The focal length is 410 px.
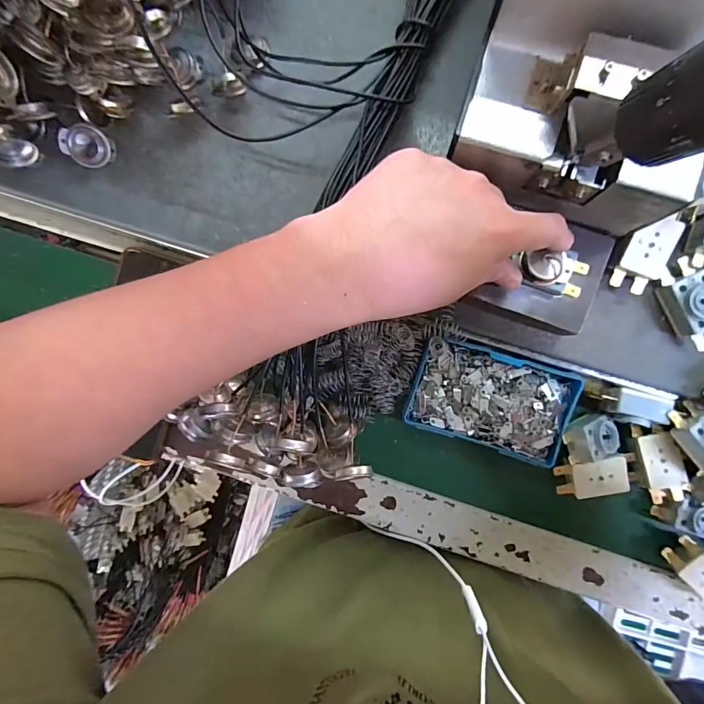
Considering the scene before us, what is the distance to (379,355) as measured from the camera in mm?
299

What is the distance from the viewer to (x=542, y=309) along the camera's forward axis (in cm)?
26.9

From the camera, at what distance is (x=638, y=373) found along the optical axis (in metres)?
0.291

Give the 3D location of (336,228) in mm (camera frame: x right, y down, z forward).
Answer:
(-7, -56, 187)

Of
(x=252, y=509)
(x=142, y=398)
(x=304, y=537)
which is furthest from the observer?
(x=252, y=509)

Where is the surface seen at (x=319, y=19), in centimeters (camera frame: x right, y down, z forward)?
(-2.4, -24.5, 30.5)

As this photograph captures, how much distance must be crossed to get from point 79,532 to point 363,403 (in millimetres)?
753

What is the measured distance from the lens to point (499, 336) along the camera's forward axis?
296 mm

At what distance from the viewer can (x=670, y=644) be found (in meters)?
0.519

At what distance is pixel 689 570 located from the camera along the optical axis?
0.295 m

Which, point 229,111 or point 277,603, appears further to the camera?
point 229,111

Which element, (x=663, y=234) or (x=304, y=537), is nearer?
(x=663, y=234)

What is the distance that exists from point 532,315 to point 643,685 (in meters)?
0.249

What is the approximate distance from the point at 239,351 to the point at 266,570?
0.187 m

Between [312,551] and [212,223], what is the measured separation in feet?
0.863

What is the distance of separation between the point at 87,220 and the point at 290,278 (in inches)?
10.11

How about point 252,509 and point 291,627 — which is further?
point 252,509

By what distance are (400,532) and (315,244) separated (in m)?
0.248

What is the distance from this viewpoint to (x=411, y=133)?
1.002 ft

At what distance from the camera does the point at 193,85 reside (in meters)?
0.306

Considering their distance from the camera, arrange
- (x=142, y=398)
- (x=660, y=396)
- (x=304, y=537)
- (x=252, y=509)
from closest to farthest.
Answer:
1. (x=142, y=398)
2. (x=660, y=396)
3. (x=304, y=537)
4. (x=252, y=509)

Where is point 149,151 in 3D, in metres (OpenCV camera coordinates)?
(-0.153, -0.151, 0.311)

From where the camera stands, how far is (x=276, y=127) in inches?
11.96
